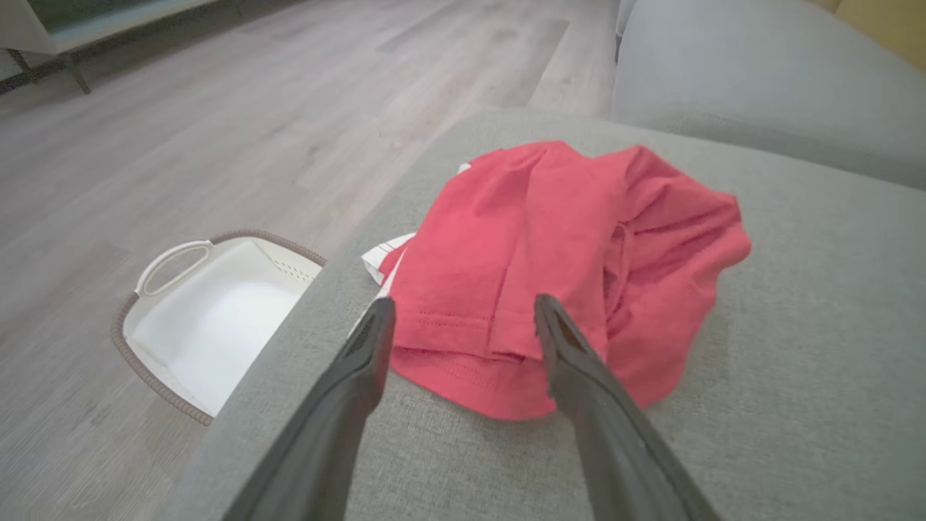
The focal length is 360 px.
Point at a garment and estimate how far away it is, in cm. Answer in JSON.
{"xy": [602, 232], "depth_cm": 13.8}
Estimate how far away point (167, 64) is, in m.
1.362
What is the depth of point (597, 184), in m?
0.144
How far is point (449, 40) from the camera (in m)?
1.593
